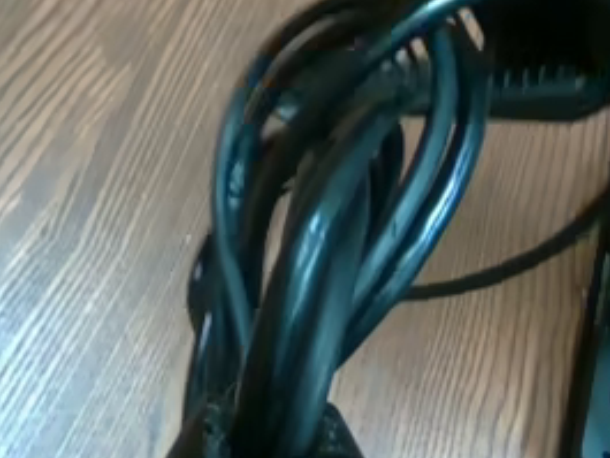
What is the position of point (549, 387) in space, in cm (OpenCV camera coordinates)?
(13.4, 8.7, 42.2)

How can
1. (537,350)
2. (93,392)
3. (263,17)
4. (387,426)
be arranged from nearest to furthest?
1. (93,392)
2. (387,426)
3. (537,350)
4. (263,17)

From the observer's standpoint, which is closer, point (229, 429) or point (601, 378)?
point (229, 429)

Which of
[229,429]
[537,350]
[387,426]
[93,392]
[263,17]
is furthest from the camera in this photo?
[263,17]

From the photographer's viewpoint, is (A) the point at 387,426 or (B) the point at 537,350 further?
(B) the point at 537,350

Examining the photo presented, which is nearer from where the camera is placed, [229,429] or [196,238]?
[229,429]

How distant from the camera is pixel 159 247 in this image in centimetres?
39.0

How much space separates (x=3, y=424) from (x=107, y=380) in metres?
0.049

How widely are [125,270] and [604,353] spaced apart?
0.838 ft

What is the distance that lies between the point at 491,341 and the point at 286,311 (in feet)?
1.161

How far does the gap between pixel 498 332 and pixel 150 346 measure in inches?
7.54

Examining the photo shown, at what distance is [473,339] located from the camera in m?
0.421

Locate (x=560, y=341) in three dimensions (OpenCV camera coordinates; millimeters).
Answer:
(145, 63, 435)

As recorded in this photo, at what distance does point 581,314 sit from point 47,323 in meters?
0.297

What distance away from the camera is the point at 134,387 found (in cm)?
36.3

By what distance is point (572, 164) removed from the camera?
0.483m

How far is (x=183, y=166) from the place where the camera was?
410mm

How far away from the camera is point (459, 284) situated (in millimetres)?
429

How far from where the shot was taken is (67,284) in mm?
371

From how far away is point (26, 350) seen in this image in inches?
13.98

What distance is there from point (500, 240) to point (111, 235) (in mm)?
224

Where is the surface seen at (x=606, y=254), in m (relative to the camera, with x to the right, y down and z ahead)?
(0.175, 0.014, 0.442)

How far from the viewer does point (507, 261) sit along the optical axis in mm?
443
